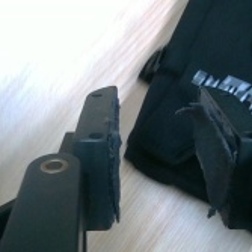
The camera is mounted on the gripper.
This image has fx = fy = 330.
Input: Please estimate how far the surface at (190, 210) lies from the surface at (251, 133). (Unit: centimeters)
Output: Somewhere around 8 centimeters.
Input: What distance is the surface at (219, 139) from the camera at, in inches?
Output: Roughly 4 inches.
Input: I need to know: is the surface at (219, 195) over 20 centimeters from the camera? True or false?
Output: false
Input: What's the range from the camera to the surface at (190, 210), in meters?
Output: The surface at (190, 210) sits about 0.15 meters away.
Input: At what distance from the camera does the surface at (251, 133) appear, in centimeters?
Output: 8 centimeters or so.
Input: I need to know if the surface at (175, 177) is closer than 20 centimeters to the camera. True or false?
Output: true
